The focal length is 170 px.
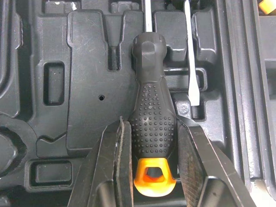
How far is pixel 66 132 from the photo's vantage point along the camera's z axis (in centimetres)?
10.2

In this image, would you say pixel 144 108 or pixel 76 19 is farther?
pixel 76 19

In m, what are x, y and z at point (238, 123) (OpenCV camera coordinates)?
(0.062, 0.012, 0.103)

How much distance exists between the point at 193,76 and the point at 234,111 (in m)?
0.034

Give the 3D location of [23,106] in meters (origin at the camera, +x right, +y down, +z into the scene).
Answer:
(-0.072, 0.001, 0.106)

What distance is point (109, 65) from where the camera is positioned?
109mm

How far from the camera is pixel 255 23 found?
0.108 m

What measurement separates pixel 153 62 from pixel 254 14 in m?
0.082

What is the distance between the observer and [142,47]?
8.6 centimetres

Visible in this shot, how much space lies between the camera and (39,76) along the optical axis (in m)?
0.116

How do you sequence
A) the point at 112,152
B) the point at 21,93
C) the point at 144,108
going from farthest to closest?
the point at 21,93, the point at 144,108, the point at 112,152

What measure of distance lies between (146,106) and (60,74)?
7.5 cm

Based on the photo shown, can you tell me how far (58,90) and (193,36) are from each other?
0.102 meters

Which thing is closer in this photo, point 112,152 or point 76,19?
point 112,152

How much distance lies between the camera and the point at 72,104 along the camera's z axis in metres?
0.104

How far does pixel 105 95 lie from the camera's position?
0.348ft

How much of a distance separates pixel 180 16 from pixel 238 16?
3.8cm

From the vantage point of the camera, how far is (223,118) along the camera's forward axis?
108 millimetres

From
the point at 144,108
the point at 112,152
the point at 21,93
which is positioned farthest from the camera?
the point at 21,93

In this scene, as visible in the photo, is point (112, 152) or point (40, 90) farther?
point (40, 90)

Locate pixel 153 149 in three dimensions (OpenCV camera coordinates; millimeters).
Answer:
(7, 21, 78)

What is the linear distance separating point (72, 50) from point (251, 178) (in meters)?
0.136

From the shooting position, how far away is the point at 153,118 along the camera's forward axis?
80 mm
